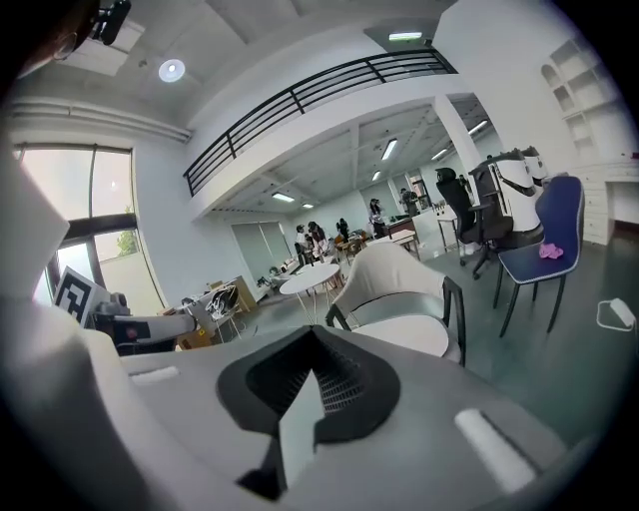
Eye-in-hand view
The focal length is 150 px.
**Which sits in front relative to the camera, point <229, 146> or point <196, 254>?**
point <229, 146>

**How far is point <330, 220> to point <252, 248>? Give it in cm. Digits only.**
304

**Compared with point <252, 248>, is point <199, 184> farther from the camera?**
no

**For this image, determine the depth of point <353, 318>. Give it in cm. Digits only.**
140

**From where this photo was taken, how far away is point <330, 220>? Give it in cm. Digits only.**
567

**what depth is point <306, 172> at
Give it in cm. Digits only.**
343

